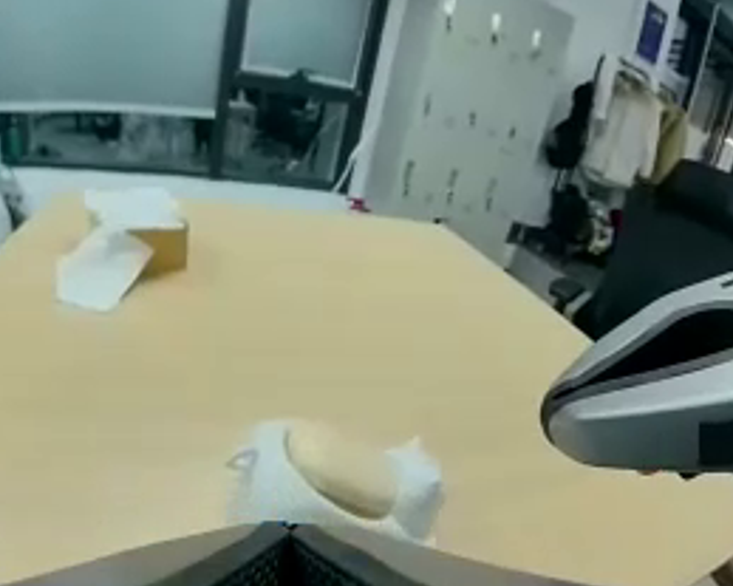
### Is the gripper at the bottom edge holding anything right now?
I can't see it holding anything.

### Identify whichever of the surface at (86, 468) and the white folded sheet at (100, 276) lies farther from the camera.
The white folded sheet at (100, 276).

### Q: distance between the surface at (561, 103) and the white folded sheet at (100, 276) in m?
3.251 meters.

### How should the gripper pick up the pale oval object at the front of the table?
Gently, around its middle

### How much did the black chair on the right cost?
Can't tell from a photo

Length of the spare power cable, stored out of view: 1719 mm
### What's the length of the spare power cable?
1719 mm

